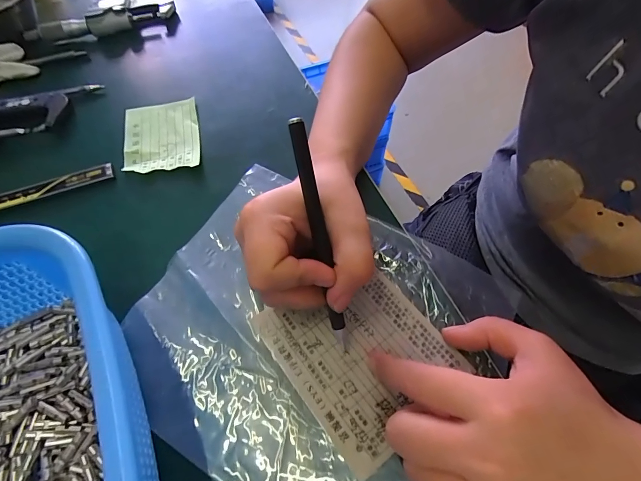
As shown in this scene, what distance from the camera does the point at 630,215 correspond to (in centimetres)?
19.6

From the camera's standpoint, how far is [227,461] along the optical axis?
19.2cm

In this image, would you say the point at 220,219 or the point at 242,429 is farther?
the point at 220,219

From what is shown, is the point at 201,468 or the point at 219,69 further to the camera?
the point at 219,69

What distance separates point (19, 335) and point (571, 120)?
1.159 feet

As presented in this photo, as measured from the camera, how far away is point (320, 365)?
0.22 m

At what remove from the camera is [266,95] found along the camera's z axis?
34.9 centimetres

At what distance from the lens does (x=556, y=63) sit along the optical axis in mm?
204

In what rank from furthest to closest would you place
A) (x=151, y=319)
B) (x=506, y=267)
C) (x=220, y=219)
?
1. (x=506, y=267)
2. (x=220, y=219)
3. (x=151, y=319)

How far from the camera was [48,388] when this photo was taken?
0.20 metres

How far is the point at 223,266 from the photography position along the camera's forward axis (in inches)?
9.87

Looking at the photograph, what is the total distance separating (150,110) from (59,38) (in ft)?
0.53

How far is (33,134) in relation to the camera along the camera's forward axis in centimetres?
31.2

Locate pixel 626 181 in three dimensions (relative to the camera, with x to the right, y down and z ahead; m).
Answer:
(0.165, -0.032, 0.191)

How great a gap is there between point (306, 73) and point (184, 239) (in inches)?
35.68

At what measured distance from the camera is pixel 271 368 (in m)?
0.21

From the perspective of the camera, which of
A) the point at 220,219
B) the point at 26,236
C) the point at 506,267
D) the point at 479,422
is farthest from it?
the point at 506,267

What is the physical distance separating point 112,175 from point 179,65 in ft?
0.53

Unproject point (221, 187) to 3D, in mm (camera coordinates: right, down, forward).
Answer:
(-82, -44, 291)

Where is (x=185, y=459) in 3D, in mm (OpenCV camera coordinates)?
(-74, 120, 193)

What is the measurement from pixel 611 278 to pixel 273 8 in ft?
6.03

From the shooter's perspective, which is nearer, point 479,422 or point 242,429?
point 479,422

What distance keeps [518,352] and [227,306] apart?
6.86 inches
